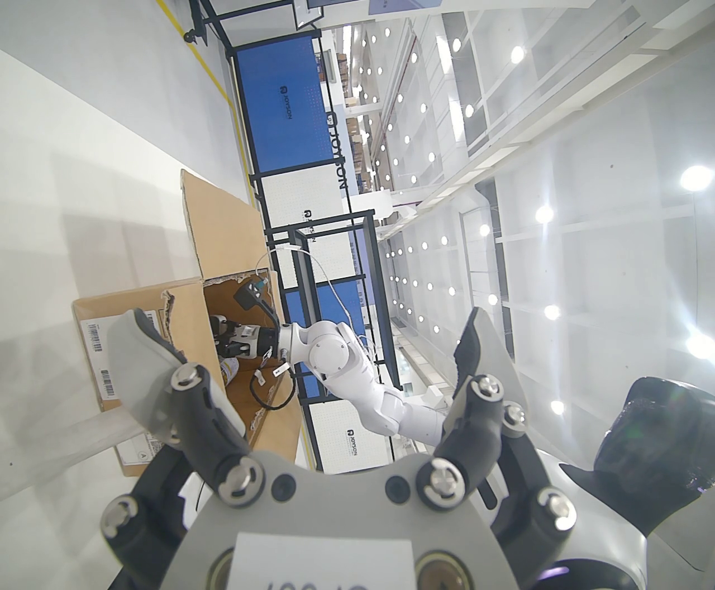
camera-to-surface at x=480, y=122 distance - 4.48 m
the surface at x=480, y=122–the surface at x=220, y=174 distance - 4.52 m
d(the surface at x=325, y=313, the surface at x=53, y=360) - 3.19 m
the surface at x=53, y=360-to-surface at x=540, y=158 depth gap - 3.76 m
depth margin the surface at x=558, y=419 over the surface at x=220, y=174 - 1.92 m
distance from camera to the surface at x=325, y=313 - 3.45 m
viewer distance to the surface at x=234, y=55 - 3.08 m
